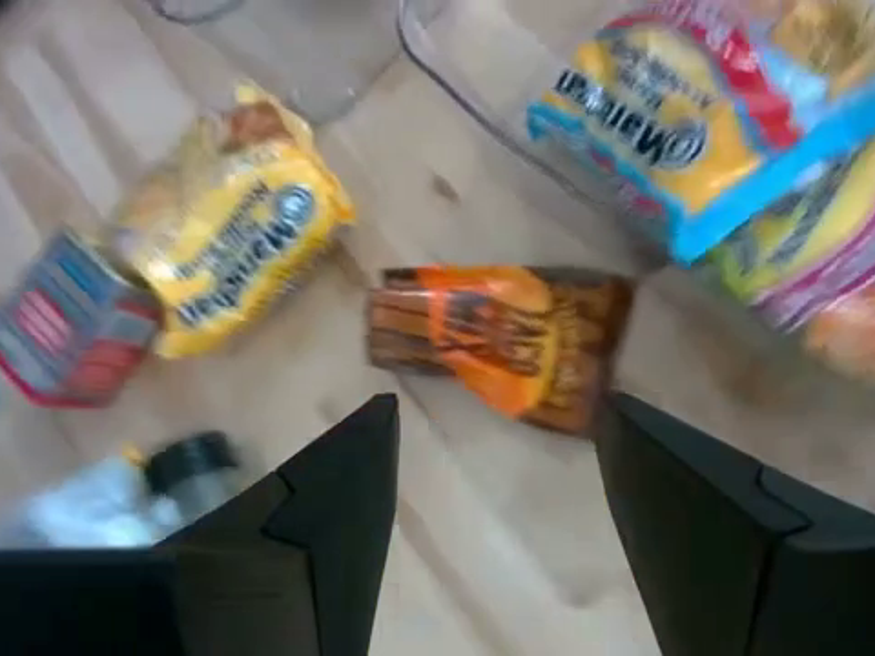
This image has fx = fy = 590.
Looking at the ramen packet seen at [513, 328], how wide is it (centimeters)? 6.3 centimeters
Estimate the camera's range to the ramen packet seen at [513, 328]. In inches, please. 10.8 inches
